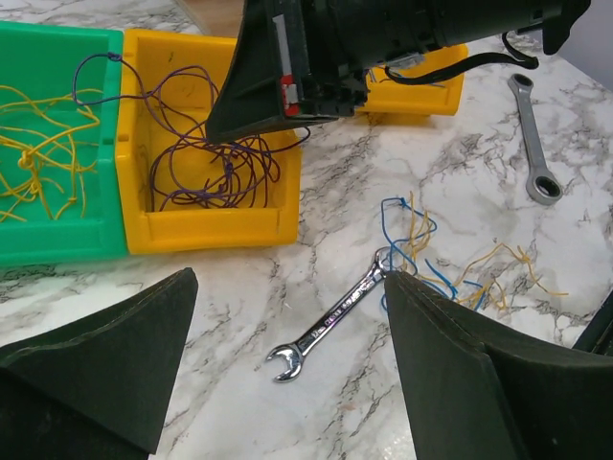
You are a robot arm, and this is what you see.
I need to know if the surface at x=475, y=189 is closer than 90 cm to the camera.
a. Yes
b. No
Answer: a
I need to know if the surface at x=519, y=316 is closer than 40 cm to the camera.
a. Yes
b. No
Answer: a
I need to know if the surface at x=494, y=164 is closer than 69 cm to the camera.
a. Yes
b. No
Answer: a
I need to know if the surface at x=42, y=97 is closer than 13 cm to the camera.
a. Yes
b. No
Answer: b
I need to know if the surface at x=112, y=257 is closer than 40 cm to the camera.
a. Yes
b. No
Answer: a
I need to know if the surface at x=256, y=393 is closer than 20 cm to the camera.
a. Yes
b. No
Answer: b
